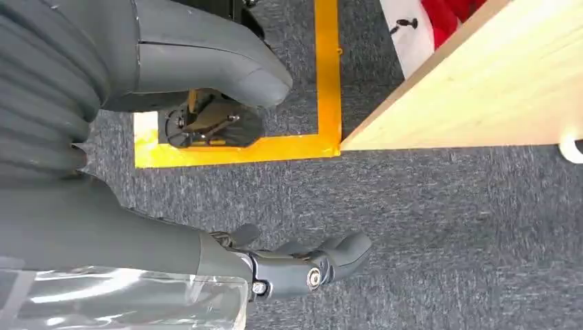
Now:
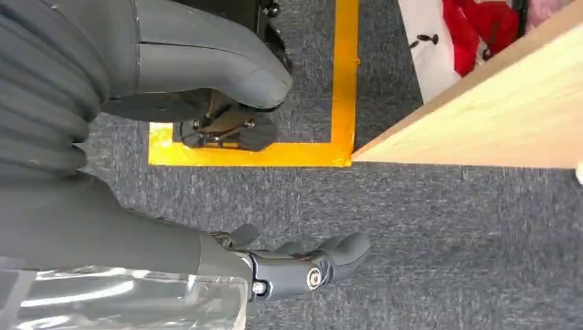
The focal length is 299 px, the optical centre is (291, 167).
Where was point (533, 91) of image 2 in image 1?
[510, 54]
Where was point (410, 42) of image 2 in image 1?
[390, 28]
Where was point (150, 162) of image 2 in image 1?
[137, 165]
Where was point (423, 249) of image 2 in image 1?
[417, 233]
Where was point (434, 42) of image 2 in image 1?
[414, 27]
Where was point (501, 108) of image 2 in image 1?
[481, 77]
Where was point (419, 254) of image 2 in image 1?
[413, 238]
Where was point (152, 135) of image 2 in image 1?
[138, 137]
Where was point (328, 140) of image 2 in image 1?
[315, 131]
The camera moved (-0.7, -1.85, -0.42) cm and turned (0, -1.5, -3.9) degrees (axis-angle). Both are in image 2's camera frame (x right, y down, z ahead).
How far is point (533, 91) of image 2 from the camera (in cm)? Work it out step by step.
In image 1: (510, 54)
Lens distortion: small
With the camera's turn undone = (510, 54) rotated by (0, 1.5, 3.9) degrees = (530, 67)
Parallax in y = 67 − 91 = -24 px
Pixels from centre = 67 − 167 = -100 px
Depth = (focal length × move down − pixels from centre × move ahead) ÷ parallax = (299 × (-1.85) − (-100) × (-0.42)) ÷ (-24) = (-553.15 − 42) ÷ (-24) = -595.15 ÷ (-24) = 24.8 cm
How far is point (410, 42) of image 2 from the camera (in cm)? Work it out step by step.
In image 1: (390, 28)
Lens distortion: small
With the camera's turn undone = (390, 28) rotated by (0, 1.5, 3.9) degrees = (408, 34)
Parallax in y = 34 − 42 = -8 px, too small to triangulate
Depth ≈ 78.9 cm
